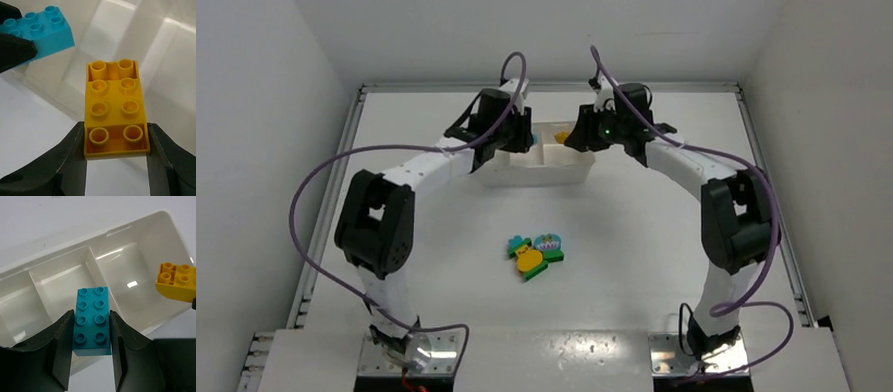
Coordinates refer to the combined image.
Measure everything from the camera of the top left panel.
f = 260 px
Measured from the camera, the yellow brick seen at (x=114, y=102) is 14.4 centimetres away.
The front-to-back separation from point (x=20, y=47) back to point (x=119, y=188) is 11.1 centimetres.
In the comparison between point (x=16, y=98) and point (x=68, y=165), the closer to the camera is point (x=68, y=165).
